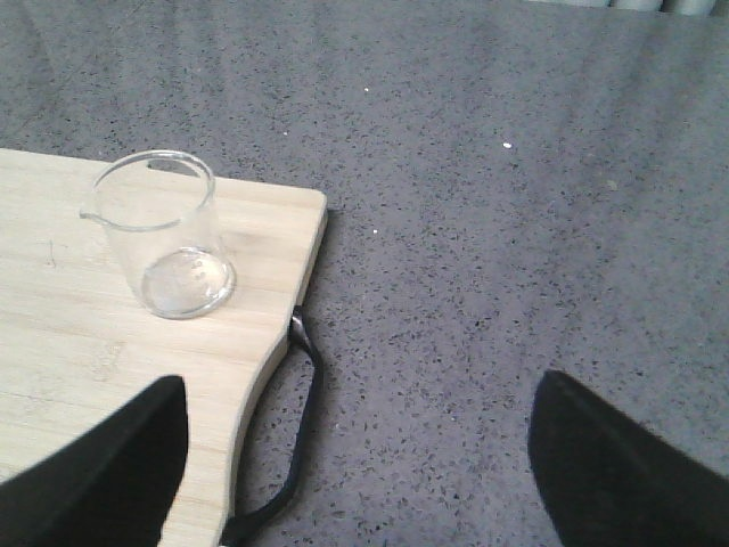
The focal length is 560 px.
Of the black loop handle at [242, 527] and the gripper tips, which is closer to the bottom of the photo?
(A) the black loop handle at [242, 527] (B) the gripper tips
A

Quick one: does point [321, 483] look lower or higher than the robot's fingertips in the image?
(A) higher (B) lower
B

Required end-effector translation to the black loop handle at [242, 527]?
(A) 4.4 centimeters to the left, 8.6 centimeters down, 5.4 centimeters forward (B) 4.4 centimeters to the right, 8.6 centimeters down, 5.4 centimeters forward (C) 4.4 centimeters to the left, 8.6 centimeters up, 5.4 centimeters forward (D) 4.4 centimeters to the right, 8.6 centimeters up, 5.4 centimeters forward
A

